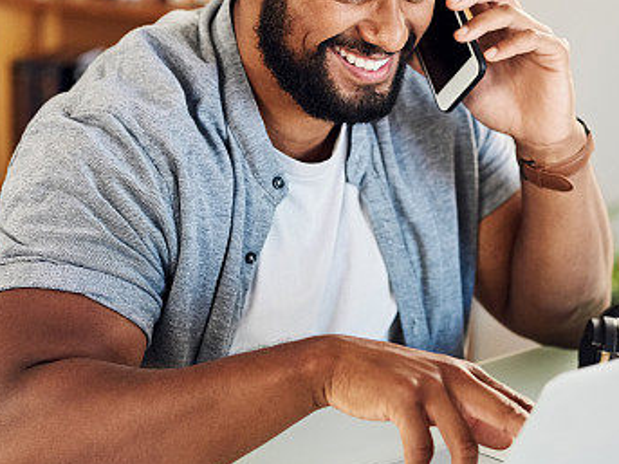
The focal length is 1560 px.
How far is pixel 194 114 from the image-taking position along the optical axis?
1510 mm

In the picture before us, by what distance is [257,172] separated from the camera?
5.03 ft

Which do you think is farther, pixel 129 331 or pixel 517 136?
pixel 517 136

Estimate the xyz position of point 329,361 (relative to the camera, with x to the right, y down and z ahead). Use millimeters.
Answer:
(15, 97, 1168)

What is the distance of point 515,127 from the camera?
5.42 feet

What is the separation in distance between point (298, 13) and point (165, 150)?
19 cm

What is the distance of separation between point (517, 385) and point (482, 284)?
0.25 metres

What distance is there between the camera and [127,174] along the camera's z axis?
1.41m

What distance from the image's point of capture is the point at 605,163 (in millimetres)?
3182

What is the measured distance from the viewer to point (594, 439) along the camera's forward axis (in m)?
1.00

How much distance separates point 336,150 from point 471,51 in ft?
0.58

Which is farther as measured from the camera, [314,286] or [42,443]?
[314,286]

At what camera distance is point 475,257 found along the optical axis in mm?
1761

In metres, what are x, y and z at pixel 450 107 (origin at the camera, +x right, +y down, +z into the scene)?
(0.15, -0.13, 1.63)

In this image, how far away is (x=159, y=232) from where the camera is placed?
1439 millimetres

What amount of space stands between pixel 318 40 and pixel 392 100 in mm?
106

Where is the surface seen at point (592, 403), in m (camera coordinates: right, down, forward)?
(0.18, 0.11, 0.96)

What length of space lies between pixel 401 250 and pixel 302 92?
0.71ft

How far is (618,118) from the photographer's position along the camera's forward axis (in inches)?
124

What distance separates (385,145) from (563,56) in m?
0.21

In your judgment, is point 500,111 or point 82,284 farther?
point 500,111
